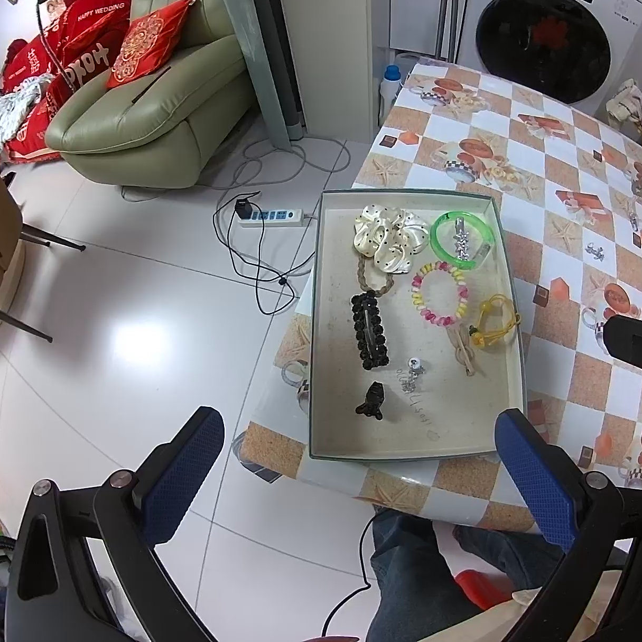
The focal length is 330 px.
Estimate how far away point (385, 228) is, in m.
0.31
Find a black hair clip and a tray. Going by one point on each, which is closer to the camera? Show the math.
Black hair clip: pixel (364, 304), depth ≈ 34.5 cm
Tray: pixel (447, 418), depth ≈ 31.2 cm
Depths: 31.2 < 34.5
Closer to the camera: tray
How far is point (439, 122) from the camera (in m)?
0.45
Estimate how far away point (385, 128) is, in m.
0.44
